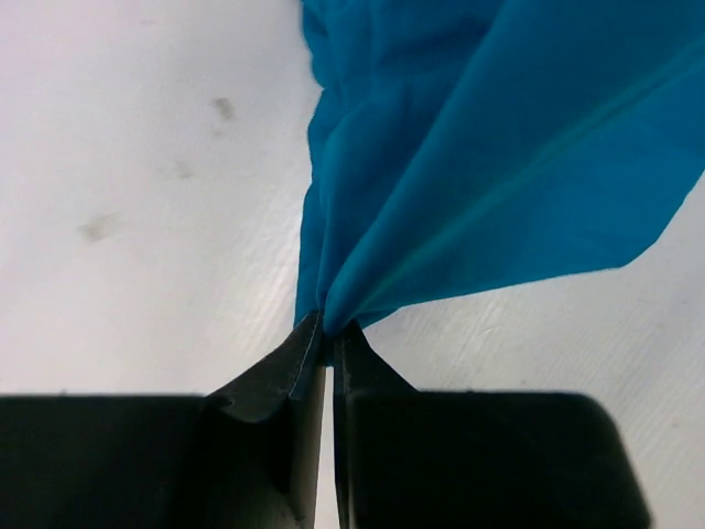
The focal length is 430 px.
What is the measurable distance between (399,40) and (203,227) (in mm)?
127

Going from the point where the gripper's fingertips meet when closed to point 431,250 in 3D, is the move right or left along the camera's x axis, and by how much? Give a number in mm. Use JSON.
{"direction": "right", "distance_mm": 41}

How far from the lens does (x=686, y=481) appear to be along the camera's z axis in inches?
9.52

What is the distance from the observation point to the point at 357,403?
1.42 inches

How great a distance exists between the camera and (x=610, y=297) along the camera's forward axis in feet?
0.73

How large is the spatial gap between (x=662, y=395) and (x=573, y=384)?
0.163ft

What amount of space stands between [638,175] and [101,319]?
0.28 m

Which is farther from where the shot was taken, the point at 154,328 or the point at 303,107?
the point at 154,328

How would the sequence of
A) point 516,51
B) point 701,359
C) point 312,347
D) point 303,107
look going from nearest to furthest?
point 312,347 < point 516,51 < point 303,107 < point 701,359

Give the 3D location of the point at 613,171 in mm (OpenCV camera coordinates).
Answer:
(122, -46, 196)

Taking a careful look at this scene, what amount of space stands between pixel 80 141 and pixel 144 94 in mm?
41

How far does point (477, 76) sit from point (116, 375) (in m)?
0.23

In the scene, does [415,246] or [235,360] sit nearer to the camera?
[415,246]

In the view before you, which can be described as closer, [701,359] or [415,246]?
[415,246]

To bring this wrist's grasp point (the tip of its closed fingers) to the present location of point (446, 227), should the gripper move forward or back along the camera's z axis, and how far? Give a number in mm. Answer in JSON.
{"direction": "forward", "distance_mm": 31}

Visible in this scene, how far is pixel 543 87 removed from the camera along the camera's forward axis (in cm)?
16.8

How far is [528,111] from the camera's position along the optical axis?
17.0cm

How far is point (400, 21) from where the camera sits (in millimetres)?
177

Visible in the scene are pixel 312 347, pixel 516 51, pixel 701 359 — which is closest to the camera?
pixel 312 347

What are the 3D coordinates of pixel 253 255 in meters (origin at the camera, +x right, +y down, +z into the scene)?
(-0.048, -0.008, 0.221)

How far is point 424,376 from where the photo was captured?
0.23 meters

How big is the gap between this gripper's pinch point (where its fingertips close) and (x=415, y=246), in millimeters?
47

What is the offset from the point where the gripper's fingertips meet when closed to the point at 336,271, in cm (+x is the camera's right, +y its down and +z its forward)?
(0.1, -1.7, 0.9)

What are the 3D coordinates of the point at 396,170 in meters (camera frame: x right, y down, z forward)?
(0.020, -0.041, 0.175)

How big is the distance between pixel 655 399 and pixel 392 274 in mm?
179

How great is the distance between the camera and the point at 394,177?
175 mm

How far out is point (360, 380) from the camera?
0.283 feet
